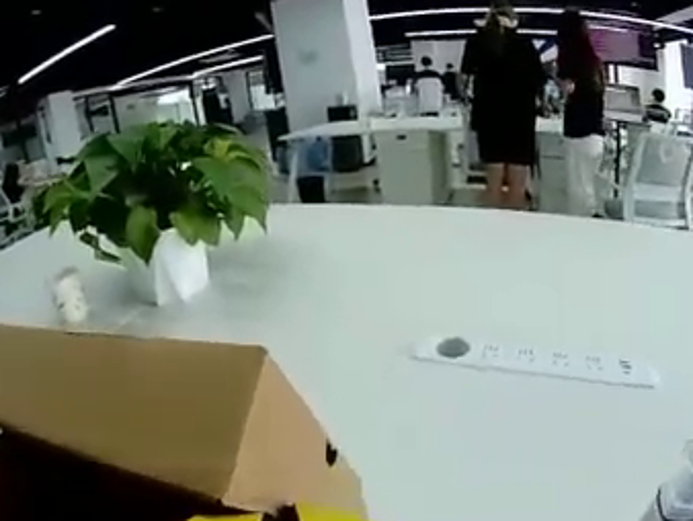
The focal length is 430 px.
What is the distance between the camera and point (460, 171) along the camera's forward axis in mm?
3264

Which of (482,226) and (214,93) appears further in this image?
(214,93)

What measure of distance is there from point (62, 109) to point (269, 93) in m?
3.00

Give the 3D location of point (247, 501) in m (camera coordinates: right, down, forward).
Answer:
(-0.021, 0.054, 0.084)

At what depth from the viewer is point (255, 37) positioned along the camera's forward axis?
5.53m

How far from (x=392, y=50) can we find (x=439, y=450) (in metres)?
6.68

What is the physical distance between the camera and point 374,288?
656mm

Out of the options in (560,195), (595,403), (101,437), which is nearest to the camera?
(101,437)

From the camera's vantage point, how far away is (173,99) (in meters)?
5.52

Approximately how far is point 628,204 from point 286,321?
2112mm

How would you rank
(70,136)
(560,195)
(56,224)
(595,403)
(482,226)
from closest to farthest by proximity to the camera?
(595,403) < (56,224) < (482,226) < (560,195) < (70,136)

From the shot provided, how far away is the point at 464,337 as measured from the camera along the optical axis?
0.51m

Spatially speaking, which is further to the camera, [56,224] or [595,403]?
[56,224]

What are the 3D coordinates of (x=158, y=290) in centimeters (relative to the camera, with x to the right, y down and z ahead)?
(-30.1, 4.5, 65.2)

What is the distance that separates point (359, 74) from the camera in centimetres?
525.7

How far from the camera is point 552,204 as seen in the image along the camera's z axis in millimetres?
2643

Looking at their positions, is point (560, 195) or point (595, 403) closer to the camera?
point (595, 403)

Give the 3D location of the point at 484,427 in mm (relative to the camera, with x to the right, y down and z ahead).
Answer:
(132, 149, 366)

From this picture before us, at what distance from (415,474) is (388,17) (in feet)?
22.30

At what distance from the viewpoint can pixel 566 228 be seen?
2.758 ft

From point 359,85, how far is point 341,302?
204.84 inches

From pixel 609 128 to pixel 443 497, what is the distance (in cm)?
339.0

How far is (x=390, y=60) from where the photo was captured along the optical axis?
6077 mm
